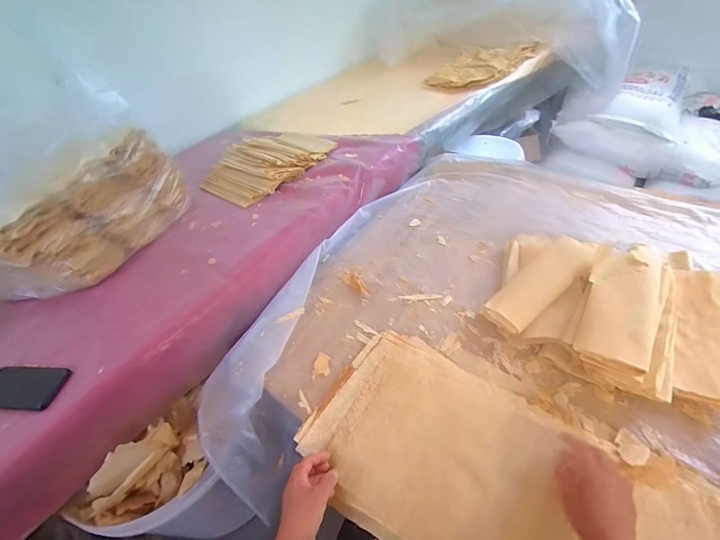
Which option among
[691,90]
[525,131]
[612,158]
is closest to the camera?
[612,158]

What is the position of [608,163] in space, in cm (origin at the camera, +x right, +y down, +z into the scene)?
(111.6, -47.7, 151.7)

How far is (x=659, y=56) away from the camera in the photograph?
1.860 m

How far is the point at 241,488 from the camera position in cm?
63.9

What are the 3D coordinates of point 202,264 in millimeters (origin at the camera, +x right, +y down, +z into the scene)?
(-376, -14, 806)

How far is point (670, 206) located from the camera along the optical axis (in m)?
0.857

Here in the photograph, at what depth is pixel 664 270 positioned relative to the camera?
0.657m

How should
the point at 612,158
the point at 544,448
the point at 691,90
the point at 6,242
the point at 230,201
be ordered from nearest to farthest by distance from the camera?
the point at 544,448, the point at 6,242, the point at 230,201, the point at 612,158, the point at 691,90

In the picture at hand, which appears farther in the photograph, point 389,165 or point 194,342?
point 389,165

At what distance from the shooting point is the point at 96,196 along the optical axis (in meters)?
0.753

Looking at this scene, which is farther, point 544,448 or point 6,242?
point 6,242

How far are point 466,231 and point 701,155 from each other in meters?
1.183

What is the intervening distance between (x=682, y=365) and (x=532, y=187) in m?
0.601

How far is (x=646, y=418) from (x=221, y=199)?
41.44 inches

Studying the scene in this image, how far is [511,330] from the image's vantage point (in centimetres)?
66.0

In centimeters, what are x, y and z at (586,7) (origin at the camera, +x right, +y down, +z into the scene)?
(89.2, -103.3, 132.9)

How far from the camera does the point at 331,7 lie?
192.5cm

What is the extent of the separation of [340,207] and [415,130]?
0.409 metres

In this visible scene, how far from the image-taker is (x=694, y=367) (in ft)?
1.850

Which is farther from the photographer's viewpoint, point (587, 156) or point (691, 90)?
point (691, 90)

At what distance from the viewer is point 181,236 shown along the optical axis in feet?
2.951

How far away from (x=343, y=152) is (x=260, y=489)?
0.900m

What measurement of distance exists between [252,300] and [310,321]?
0.150 meters
